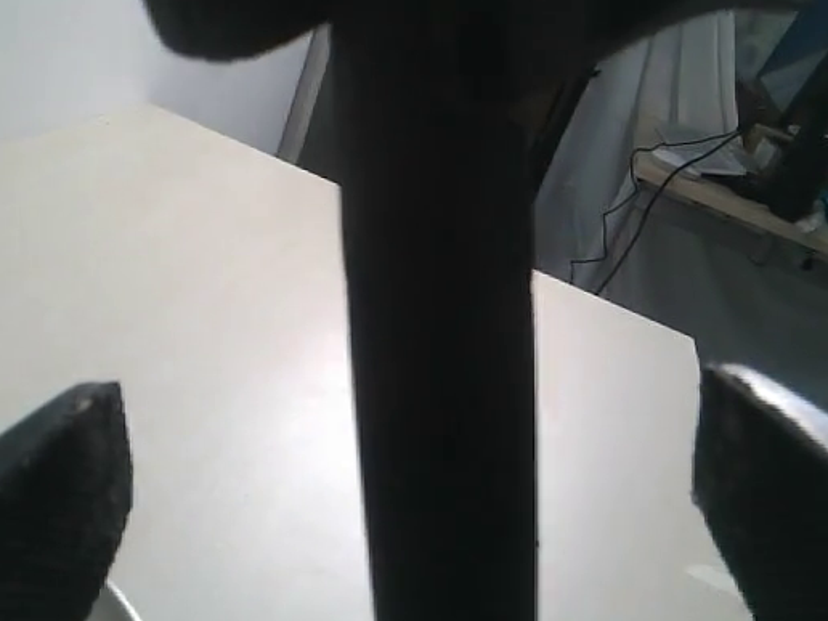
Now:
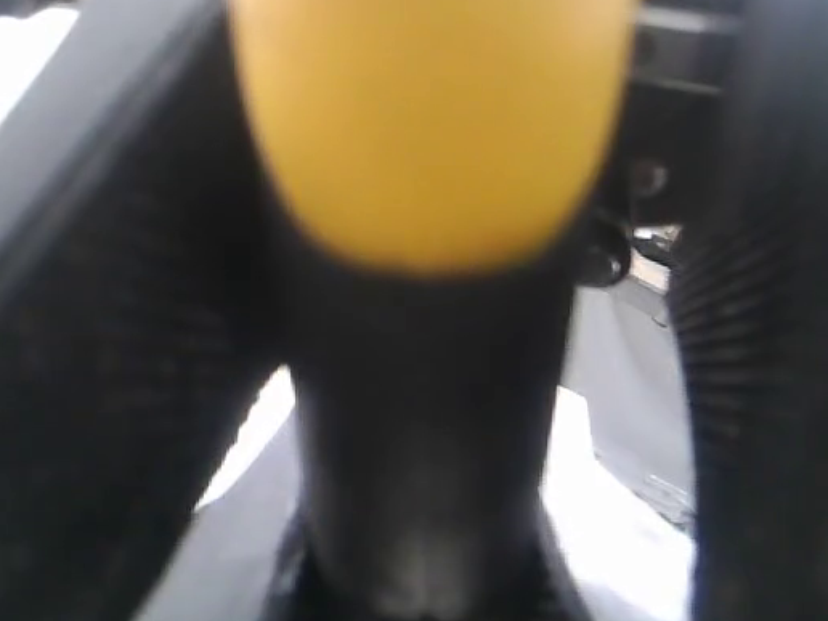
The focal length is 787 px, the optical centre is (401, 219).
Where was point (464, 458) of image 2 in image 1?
on the gripper
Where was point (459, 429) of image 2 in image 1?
on the gripper
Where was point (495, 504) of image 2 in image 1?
on the gripper
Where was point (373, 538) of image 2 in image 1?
on the gripper
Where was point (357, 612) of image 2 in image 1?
on the gripper
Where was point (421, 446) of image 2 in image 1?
on the gripper
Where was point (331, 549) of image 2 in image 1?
on the gripper
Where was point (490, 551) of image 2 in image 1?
on the gripper
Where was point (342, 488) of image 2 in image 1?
on the gripper
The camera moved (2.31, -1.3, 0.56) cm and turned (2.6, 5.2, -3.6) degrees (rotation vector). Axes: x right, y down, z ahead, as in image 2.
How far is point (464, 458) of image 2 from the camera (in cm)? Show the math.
Match in image 1: it moves with the camera, so can't triangulate
Depth by eye ≈ 6.5 cm
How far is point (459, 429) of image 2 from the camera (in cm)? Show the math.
Match in image 1: it moves with the camera, so can't triangulate
Depth by eye ≈ 6.4 cm
